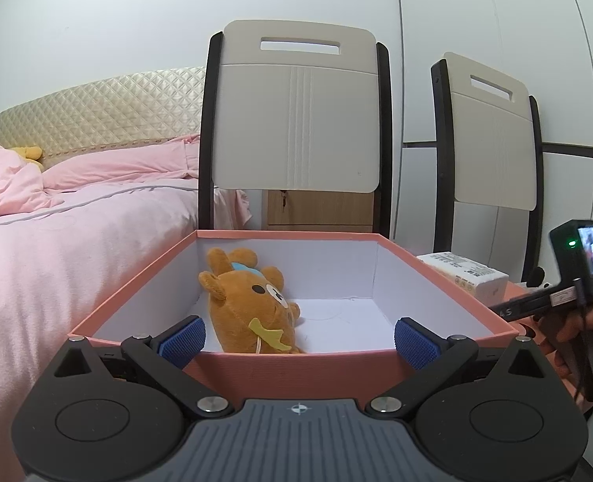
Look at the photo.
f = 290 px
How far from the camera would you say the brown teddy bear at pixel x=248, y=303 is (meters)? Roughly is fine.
0.28 meters
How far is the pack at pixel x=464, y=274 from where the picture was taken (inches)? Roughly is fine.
14 inches
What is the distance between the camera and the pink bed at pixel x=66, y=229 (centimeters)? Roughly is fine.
23 centimeters
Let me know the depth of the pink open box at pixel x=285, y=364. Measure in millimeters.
142 millimeters
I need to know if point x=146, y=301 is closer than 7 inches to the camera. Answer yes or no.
no
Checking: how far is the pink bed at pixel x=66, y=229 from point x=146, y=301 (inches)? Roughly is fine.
4 inches
